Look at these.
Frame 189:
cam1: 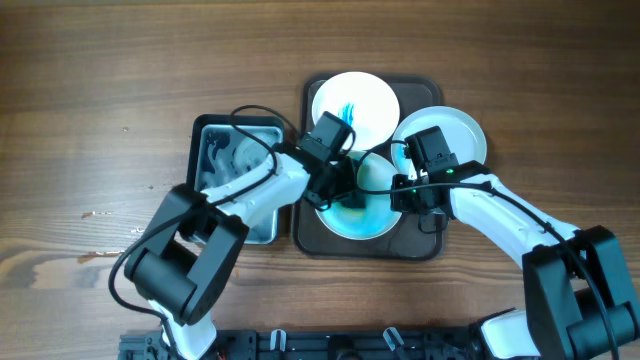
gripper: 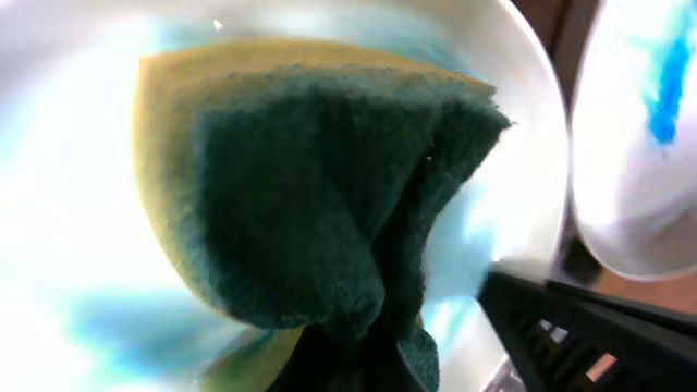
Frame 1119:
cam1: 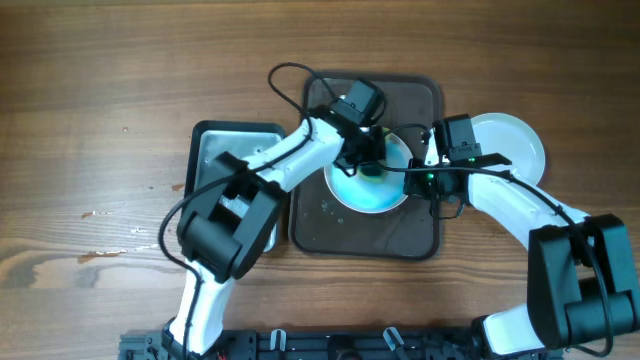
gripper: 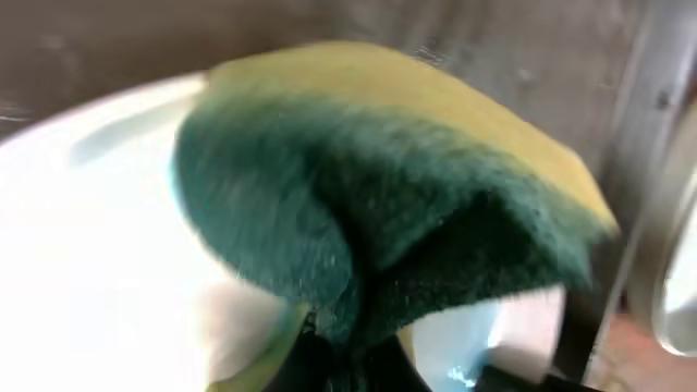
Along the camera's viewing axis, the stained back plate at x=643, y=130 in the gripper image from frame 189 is 18.3 centimeters out.
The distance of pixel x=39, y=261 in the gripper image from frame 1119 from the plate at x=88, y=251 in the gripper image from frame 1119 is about 0.9 centimeters.
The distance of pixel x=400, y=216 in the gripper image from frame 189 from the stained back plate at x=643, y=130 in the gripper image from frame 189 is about 17.8 centimeters.
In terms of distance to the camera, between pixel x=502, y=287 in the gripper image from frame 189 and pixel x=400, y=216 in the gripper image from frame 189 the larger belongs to pixel x=502, y=287 in the gripper image from frame 189.
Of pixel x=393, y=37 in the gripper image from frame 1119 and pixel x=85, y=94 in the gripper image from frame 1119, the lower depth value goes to pixel x=85, y=94 in the gripper image from frame 1119.
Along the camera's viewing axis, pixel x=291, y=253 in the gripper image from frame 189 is 7.7 centimeters out.
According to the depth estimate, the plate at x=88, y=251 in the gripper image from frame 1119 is 7.8 centimeters from the camera.
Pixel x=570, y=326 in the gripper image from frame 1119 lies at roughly 17.0 centimeters from the camera.
